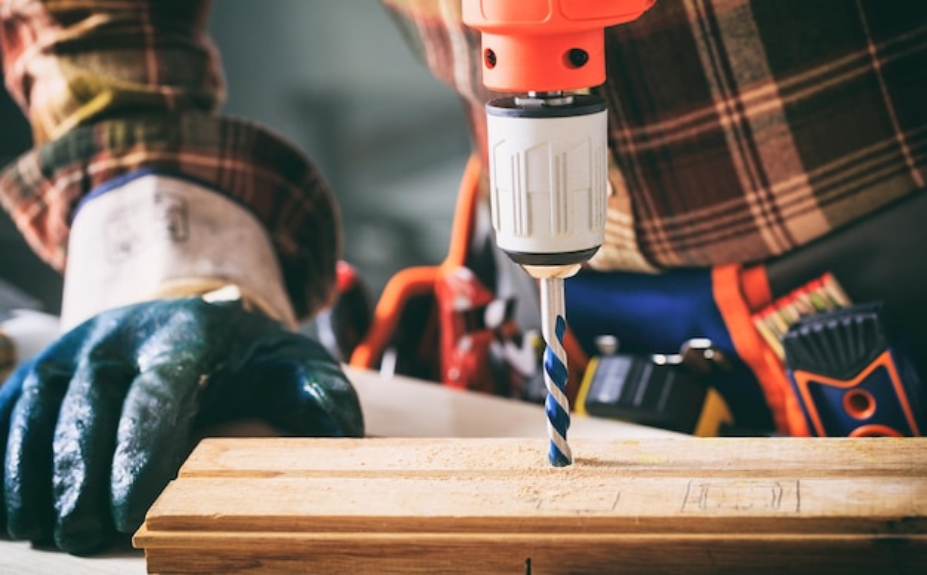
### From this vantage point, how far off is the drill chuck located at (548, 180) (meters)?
Roughly 0.679 m from the viewpoint.

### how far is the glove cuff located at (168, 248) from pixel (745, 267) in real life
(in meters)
About 0.290 m.

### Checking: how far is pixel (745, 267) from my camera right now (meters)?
0.919 m from the camera.

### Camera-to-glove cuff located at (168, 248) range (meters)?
0.957 m.

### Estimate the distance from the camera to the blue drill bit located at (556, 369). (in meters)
I'd say 0.734 m.

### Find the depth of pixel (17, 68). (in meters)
I'd say 1.078 m.

